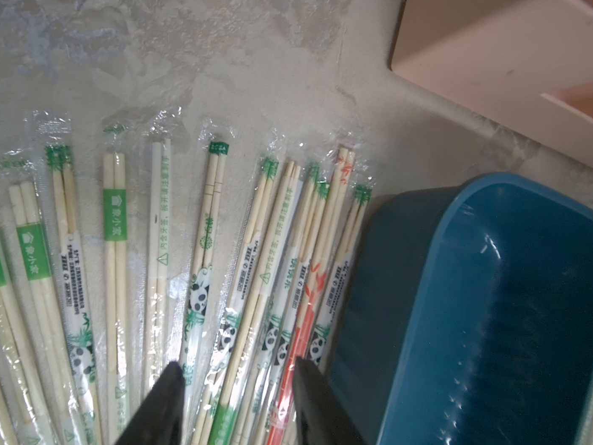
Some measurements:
deeper object, the point at (561, 134) vs the point at (121, 206) - the point at (561, 134)
the point at (419, 144) range from camera - 23.6 centimeters
distance from camera to the point at (251, 245) - 18.0 centimeters
